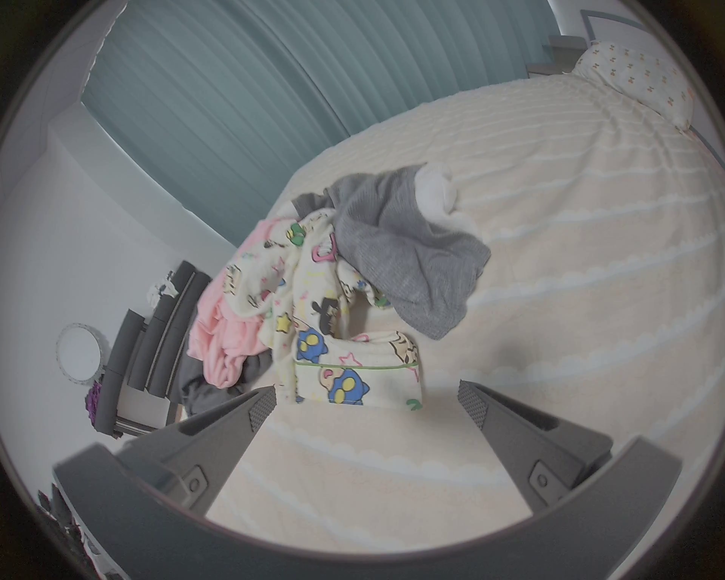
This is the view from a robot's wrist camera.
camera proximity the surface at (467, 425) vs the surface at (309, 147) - the surface at (467, 425)
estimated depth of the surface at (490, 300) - 0.165 meters
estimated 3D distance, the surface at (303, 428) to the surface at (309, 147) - 1.515 meters
